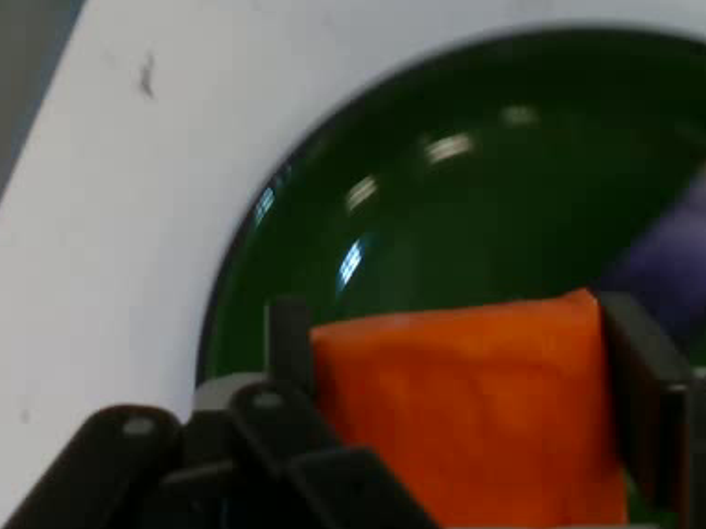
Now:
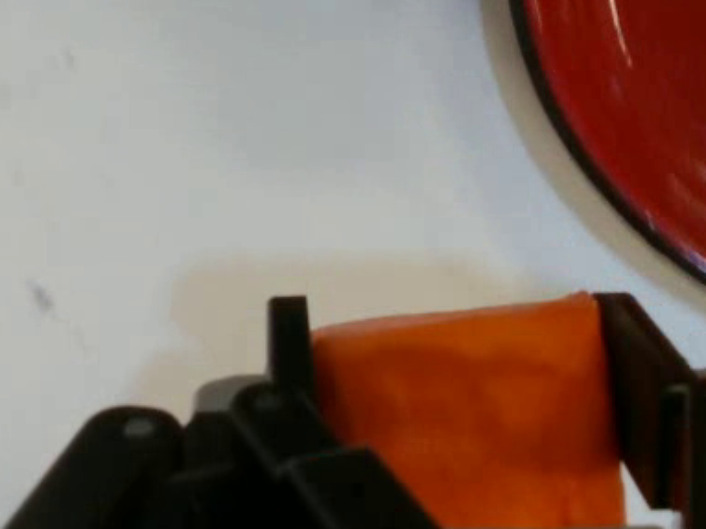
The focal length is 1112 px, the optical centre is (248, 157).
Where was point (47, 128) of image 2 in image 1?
out of view
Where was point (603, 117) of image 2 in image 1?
out of view
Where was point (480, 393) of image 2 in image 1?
moved
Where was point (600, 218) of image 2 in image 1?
out of view
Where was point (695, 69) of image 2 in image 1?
out of view
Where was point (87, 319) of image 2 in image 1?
out of view
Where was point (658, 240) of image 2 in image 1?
out of view
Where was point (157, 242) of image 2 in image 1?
out of view
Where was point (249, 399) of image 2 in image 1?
on the gripper
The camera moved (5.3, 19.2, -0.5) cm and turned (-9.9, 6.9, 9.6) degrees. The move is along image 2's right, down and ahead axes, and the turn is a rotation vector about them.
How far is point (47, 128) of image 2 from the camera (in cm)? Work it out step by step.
In image 1: out of view, so can't triangulate
Depth by eye ≈ 37.6 cm
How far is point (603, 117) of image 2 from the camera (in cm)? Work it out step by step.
In image 1: out of view, so can't triangulate
Depth by eye ≈ 31.8 cm
